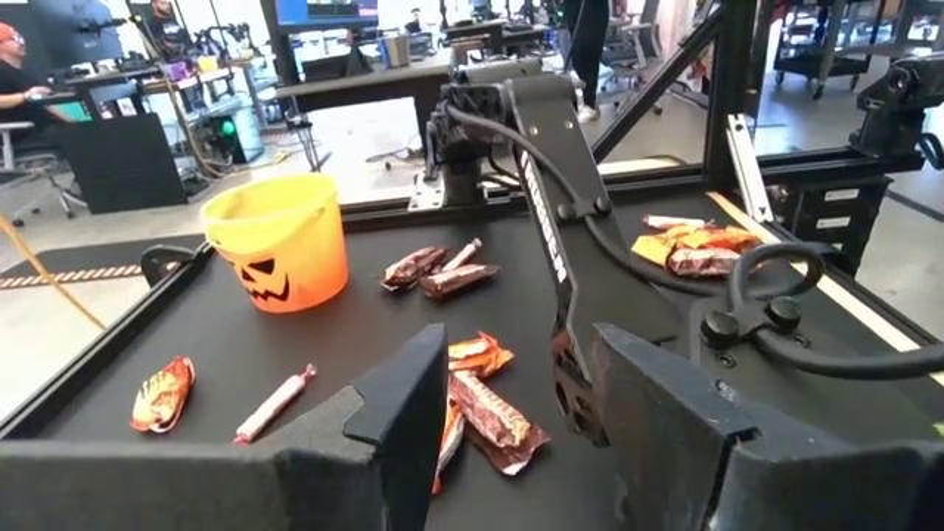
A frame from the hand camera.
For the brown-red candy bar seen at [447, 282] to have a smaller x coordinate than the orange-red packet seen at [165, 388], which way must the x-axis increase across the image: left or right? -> left
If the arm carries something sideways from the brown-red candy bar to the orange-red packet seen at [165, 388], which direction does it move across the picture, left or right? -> left
